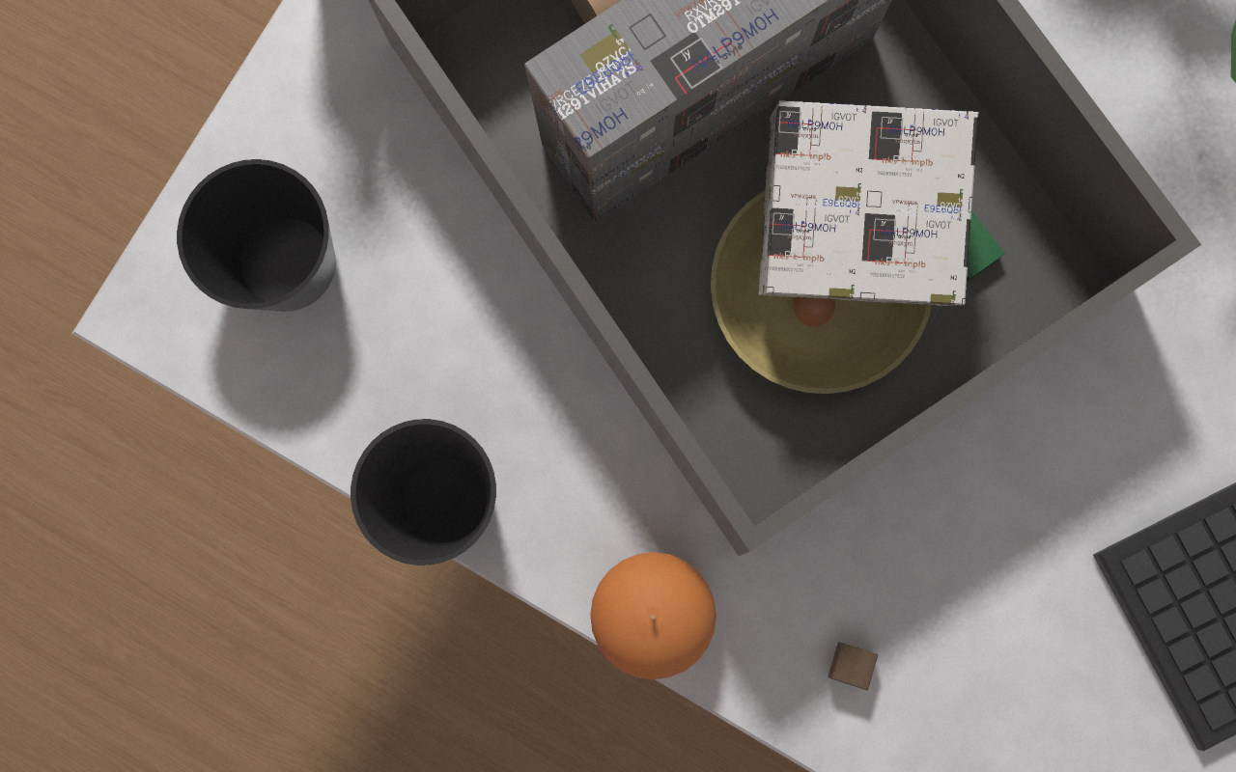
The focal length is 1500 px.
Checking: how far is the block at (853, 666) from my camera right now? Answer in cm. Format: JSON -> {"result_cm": 89.5}
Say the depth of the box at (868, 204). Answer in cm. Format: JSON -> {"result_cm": 83.2}
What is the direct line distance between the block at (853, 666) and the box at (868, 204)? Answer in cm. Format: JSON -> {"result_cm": 27.5}
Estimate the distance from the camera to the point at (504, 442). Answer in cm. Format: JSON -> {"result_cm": 94.1}
